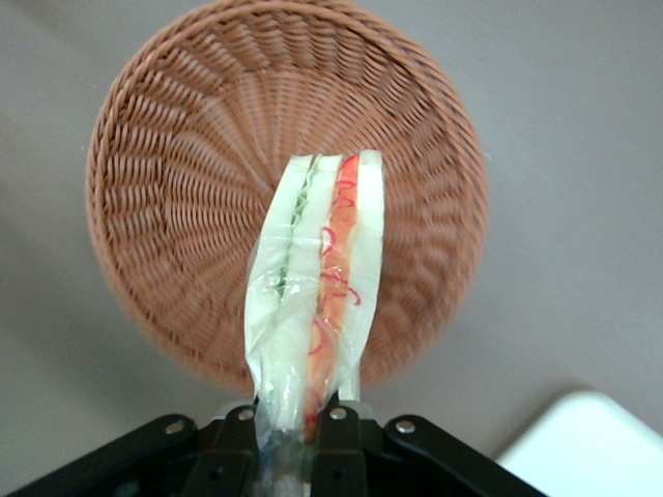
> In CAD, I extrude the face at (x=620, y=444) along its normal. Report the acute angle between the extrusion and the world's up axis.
around 1°
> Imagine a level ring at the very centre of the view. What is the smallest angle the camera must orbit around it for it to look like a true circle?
around 12°
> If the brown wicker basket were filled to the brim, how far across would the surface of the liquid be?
around 27 centimeters
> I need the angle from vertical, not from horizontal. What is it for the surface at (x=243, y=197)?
around 89°
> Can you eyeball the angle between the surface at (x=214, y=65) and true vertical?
around 29°
